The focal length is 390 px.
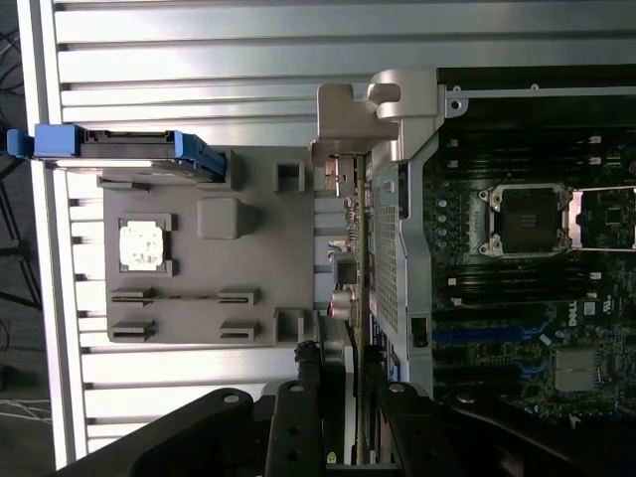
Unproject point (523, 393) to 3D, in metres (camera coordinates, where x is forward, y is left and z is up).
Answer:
(0.413, -0.220, -0.159)

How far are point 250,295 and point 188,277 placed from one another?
7.5 cm

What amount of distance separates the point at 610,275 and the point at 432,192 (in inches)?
8.27

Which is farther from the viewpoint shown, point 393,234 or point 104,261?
point 104,261

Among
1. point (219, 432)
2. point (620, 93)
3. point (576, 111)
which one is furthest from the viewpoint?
point (576, 111)

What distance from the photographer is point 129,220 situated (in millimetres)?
393

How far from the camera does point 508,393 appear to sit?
0.411 m

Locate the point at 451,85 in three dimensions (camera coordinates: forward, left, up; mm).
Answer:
(243, -84, 98)

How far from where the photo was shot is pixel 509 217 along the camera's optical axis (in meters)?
0.397

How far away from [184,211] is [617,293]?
46.3 centimetres

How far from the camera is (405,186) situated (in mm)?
263

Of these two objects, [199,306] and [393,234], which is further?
[199,306]

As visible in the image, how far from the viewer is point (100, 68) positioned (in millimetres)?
404

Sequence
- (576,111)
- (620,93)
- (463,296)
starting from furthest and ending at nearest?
(463,296) → (576,111) → (620,93)

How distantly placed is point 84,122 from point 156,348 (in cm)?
25.2

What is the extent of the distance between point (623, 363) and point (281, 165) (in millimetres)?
415

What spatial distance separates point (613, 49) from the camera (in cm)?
40.7

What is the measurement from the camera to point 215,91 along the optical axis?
406 millimetres

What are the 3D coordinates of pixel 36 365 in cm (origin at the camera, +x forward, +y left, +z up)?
(126.5, 91.8, -39.9)

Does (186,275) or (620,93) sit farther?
(186,275)

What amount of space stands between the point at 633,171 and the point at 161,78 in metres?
0.498

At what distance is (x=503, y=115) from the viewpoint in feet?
1.023

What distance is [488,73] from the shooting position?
0.243m
